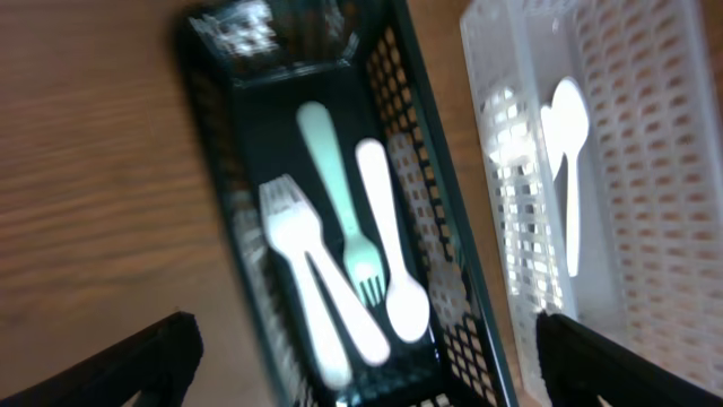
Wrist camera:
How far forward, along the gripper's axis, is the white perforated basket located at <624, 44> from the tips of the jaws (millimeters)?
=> 250 millimeters
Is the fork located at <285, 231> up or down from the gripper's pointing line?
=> Down
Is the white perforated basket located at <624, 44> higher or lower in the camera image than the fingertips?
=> Higher
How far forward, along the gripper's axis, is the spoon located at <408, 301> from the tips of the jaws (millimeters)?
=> 150 millimeters
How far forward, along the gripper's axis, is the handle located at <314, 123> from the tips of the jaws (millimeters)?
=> 200 millimeters
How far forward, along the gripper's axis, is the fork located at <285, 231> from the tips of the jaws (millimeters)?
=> 159 millimeters
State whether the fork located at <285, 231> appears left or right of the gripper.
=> Left
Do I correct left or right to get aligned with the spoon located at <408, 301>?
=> Right
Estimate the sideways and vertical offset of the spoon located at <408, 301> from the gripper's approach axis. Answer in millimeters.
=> Right: 35 millimeters / down: 119 millimeters
